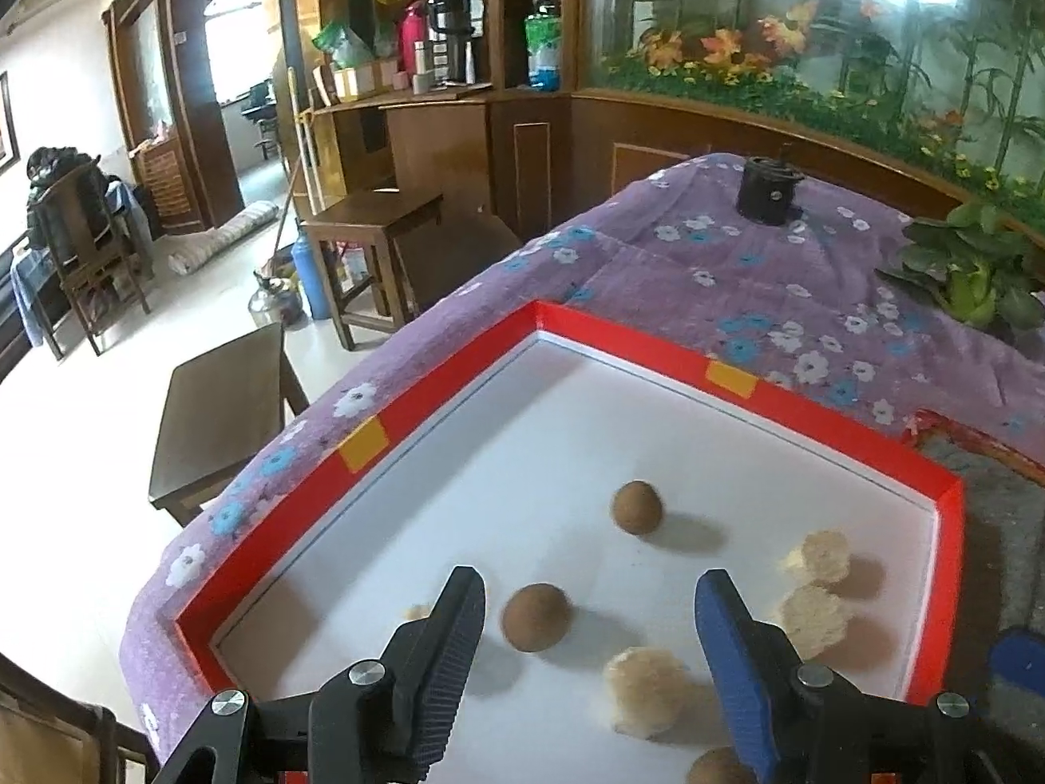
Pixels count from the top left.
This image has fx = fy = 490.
[request] For a 2 inches opening, is the tan round fruit at [538, 611] narrow enough?
[reply] Yep
[request] How far into the scene is the leafy plant at [963, 257], counting from the camera? (Unit: inches) Just the number.
[reply] 12.3
